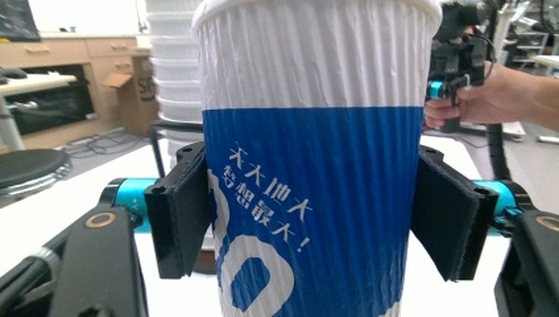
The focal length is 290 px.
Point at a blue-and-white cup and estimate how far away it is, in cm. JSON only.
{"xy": [310, 164], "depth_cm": 6.5}
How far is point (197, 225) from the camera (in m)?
0.08
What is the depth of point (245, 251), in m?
0.07
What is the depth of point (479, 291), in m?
0.23
